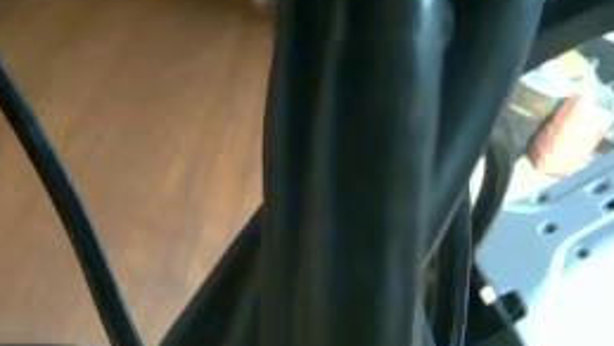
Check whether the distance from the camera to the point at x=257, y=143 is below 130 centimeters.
Yep.
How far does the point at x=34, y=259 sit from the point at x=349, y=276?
About 46.1 centimeters.
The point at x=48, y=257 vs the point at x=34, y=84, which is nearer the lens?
The point at x=48, y=257.
